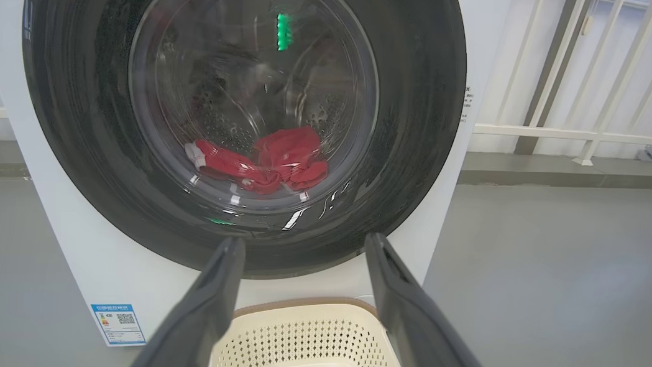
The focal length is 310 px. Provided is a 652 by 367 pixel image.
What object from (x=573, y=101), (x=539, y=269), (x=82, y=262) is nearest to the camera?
(x=82, y=262)

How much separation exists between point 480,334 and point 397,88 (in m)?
0.549

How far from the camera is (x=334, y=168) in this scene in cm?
43.1

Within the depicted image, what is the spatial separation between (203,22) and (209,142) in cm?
17.1

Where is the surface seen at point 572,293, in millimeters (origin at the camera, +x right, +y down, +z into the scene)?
(598, 267, 740)

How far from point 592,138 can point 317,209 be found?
1487 mm

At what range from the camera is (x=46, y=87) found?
28.0cm

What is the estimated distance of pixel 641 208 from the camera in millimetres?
1152

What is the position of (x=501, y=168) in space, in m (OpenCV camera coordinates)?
(0.731, -0.063, 1.296)

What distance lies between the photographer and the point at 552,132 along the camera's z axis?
1328 mm

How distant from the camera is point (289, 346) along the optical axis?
0.518 metres

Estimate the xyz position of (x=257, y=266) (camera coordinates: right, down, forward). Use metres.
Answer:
(-0.096, 0.115, 0.415)

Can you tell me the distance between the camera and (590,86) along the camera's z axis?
1.228 meters

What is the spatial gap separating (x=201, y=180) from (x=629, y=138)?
1.754 meters

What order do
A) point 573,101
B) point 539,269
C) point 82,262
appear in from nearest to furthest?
point 82,262
point 539,269
point 573,101

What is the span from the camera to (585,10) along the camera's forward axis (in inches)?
42.16

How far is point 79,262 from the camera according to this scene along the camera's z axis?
410 millimetres

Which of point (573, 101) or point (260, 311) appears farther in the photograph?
point (573, 101)

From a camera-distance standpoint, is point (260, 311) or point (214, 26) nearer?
point (214, 26)

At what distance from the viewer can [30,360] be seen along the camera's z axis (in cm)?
48.3

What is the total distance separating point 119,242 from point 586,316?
3.078 ft

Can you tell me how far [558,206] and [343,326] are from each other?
3.420 feet

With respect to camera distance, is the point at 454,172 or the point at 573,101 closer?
the point at 454,172
